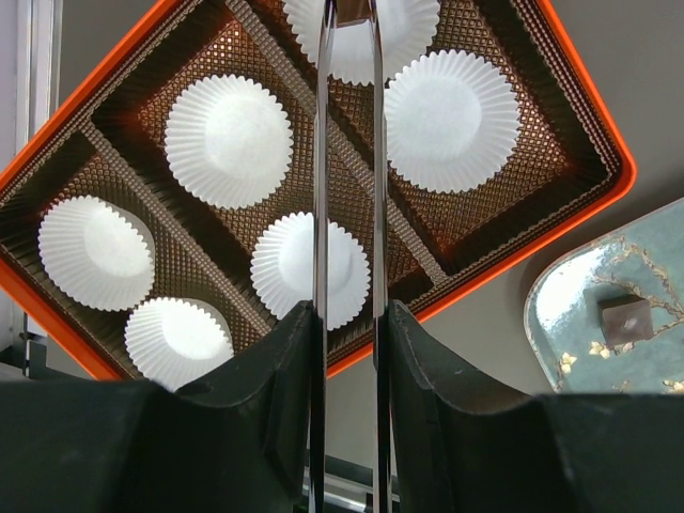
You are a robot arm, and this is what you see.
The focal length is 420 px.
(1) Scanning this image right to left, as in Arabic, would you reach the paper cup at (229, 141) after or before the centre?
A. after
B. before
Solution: A
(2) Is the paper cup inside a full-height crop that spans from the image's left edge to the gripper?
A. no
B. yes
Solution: B
